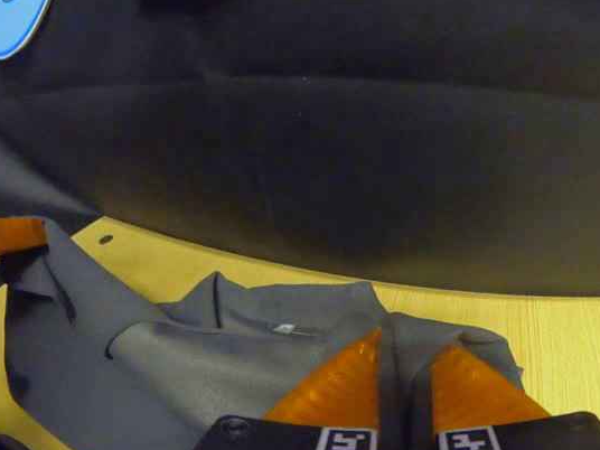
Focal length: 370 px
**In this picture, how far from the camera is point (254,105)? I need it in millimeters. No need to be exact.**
216

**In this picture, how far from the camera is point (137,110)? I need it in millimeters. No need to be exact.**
268

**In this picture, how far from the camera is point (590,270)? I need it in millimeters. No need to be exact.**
230

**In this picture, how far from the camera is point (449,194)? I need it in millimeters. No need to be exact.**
216

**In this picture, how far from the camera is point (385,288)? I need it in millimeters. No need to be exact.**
355

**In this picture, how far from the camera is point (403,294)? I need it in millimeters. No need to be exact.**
344

